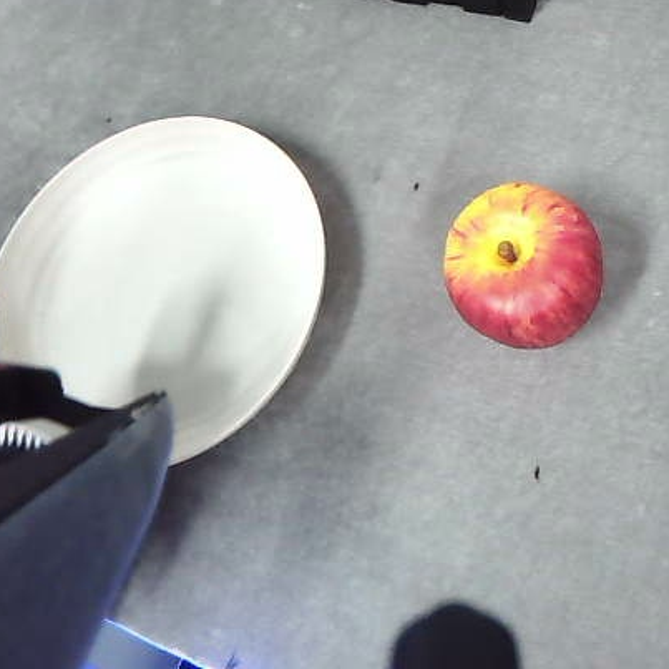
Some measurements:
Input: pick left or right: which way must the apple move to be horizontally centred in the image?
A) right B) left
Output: B
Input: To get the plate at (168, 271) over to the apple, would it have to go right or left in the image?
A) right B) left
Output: A
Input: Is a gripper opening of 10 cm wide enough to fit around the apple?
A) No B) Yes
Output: B
